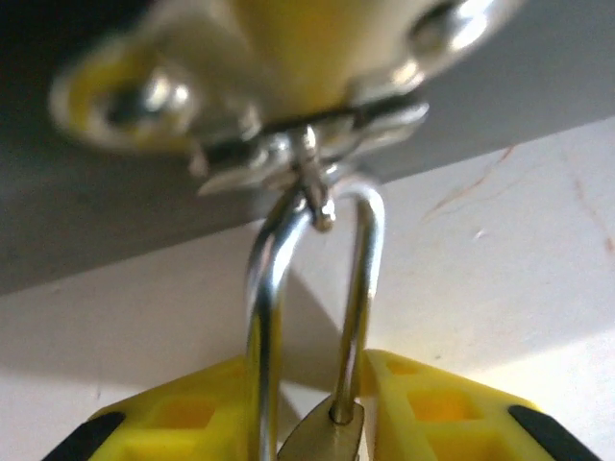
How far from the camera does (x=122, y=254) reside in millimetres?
93

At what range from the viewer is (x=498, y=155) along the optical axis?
0.096 meters

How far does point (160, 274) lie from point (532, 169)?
9.9 centimetres

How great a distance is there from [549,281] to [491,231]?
1.9 cm

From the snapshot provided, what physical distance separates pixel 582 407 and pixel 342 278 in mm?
67

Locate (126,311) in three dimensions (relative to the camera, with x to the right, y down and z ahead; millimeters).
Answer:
(-47, 21, 96)

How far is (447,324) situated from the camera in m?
0.094

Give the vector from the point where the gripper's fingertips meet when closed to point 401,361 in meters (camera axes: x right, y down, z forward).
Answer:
(0.019, -0.006, -0.011)

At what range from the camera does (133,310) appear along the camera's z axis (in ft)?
0.316

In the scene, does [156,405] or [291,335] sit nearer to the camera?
[156,405]

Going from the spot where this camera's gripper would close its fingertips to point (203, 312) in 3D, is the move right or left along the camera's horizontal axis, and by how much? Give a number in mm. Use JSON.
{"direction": "left", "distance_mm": 28}

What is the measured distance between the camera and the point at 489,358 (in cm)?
9.3

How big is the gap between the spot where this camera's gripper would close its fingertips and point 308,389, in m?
0.005

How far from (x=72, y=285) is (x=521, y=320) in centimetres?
11.5

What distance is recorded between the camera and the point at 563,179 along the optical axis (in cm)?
9.6

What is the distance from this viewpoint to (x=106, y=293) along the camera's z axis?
9.7 centimetres

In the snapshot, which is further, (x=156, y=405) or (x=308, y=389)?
(x=308, y=389)

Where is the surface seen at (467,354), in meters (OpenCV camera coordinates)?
(0.040, 0.031, 0.094)

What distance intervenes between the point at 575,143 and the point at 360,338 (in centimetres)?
7.4

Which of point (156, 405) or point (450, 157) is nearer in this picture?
point (156, 405)

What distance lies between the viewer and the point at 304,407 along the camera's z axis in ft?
0.308

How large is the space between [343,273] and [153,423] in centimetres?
5.2

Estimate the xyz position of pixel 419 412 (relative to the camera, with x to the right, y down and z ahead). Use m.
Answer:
(0.021, 0.034, 0.069)

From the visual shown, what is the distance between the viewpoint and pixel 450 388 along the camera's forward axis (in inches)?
2.82
